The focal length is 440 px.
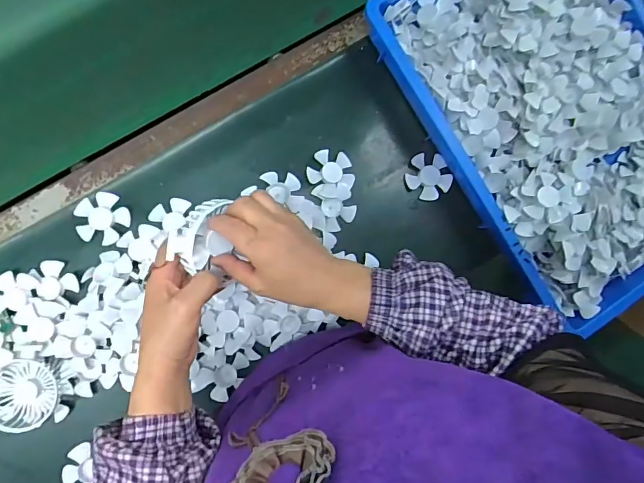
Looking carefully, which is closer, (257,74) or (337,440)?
(337,440)

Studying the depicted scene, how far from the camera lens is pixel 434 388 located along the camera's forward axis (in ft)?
1.041

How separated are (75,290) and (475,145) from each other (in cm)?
62.4

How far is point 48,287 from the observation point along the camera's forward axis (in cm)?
61.4

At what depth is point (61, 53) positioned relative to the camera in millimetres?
672

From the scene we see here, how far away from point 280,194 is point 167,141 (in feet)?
0.607

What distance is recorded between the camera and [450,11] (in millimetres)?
671

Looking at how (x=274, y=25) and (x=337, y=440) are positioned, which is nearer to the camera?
(x=337, y=440)

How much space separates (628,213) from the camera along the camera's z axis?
2.279ft

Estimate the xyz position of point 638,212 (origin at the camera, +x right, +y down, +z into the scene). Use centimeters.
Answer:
(50.9, -4.7, 70.0)

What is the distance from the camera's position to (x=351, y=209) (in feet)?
2.211

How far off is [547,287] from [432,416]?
0.440 meters

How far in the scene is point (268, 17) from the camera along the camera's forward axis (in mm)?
687

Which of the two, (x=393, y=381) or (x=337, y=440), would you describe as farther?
(x=393, y=381)

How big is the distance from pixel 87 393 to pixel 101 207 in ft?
0.870

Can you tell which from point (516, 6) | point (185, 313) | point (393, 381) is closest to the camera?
point (393, 381)

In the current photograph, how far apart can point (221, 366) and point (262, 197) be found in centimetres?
32.5

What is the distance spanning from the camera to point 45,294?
2.010 ft

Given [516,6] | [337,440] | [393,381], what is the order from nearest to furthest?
[337,440], [393,381], [516,6]

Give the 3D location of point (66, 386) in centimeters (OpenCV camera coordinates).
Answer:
(-35.9, 20.4, 61.2)

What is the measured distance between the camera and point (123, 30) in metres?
0.675

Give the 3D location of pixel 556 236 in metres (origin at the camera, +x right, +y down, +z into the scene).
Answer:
(0.334, -0.007, 0.621)

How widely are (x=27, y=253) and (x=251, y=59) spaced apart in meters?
0.435
